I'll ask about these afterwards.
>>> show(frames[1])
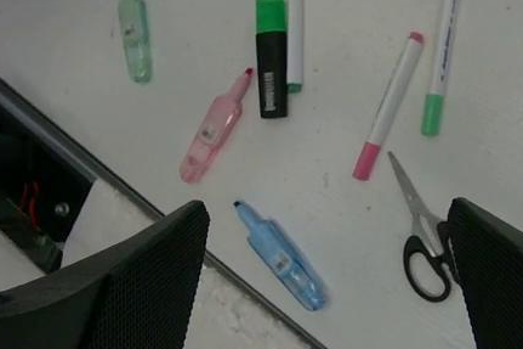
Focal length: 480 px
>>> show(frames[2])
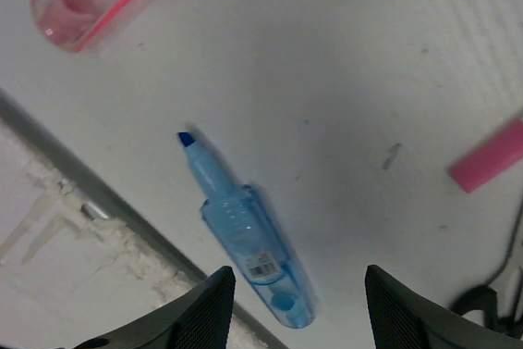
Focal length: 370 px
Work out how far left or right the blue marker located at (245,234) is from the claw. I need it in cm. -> Left: 2.4 cm.
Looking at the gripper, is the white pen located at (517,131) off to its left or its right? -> Right.
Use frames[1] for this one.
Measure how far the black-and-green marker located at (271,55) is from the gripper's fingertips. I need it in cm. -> ~27.4 cm.
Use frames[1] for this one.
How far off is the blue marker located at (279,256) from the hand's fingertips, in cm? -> ~25.5 cm.
